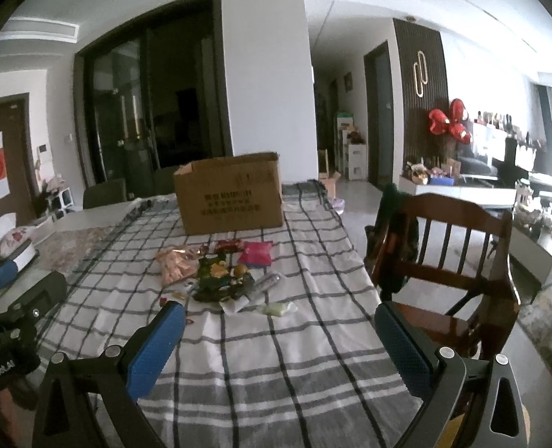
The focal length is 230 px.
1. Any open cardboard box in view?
Yes
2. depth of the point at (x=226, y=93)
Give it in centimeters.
141 centimeters or so.
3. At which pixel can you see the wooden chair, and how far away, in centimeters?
(x=439, y=275), 46 centimeters
